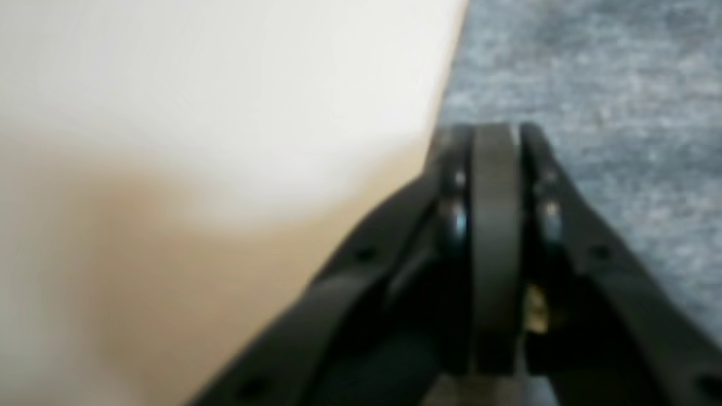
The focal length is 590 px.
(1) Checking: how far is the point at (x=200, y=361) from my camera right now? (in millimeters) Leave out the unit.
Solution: 139
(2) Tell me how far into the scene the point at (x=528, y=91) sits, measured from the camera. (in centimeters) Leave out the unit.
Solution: 12.7
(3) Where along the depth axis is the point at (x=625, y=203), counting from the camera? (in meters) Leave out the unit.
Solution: 0.120
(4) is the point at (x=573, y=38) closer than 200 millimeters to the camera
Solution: Yes
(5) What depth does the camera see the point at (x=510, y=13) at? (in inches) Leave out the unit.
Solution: 5.0
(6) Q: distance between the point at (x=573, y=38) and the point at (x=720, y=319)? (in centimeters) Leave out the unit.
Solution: 6.9
